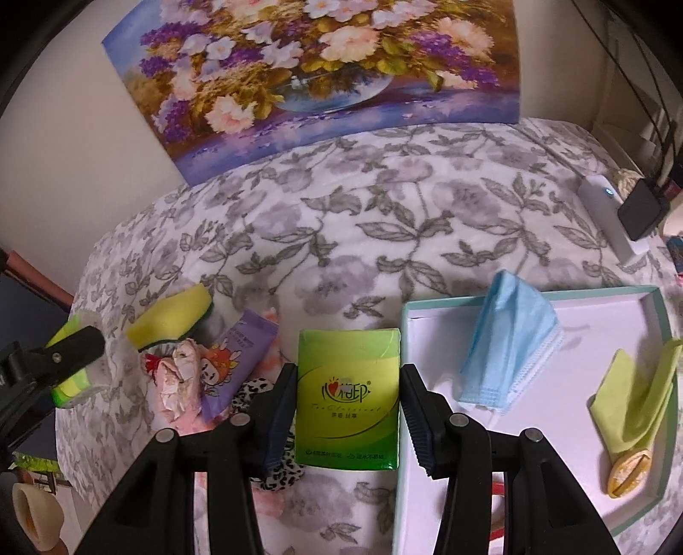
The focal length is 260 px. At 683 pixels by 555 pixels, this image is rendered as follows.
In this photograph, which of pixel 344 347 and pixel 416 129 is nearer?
pixel 344 347

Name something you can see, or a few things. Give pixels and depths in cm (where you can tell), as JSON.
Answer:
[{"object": "flower painting", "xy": [325, 64]}, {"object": "floral blanket", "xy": [384, 222], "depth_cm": 25.1}, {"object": "white tray", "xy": [653, 294]}, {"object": "black box", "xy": [643, 209]}, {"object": "blue face mask", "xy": [509, 346], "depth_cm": 13.1}, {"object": "purple wipes pack", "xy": [239, 354], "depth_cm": 20.1}]

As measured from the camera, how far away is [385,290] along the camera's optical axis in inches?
8.77

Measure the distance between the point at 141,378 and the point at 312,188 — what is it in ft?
1.09

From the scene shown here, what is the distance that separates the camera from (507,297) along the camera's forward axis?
0.470ft

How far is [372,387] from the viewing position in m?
0.10

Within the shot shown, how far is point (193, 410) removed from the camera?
0.18 metres

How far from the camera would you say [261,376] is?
0.20m

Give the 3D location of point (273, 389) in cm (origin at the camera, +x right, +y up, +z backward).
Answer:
(-2.8, -3.4, -9.4)

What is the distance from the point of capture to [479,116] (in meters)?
0.28

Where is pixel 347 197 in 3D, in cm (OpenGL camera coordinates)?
(0.1, 11.0, -26.4)

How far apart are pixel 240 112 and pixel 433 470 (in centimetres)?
44.1

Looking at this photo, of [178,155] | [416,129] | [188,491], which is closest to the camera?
[188,491]

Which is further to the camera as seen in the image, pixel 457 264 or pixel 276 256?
pixel 276 256

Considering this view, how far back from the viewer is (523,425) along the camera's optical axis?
0.15 m

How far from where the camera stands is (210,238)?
0.31 metres

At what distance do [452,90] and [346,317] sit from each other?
340mm

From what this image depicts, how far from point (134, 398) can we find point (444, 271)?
0.40 meters
